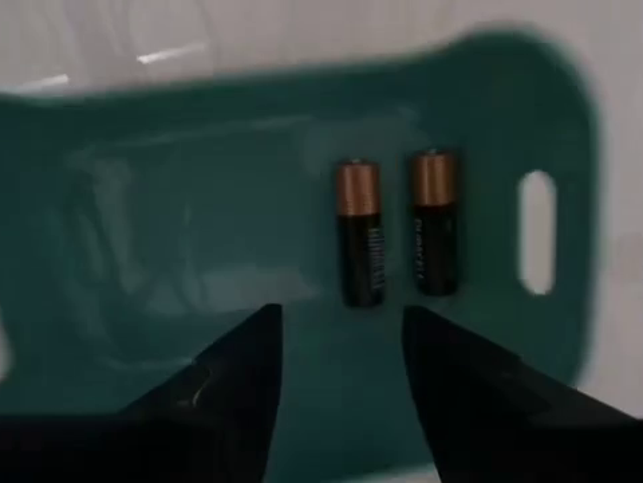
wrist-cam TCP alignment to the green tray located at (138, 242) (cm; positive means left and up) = (6.7, 0.4)
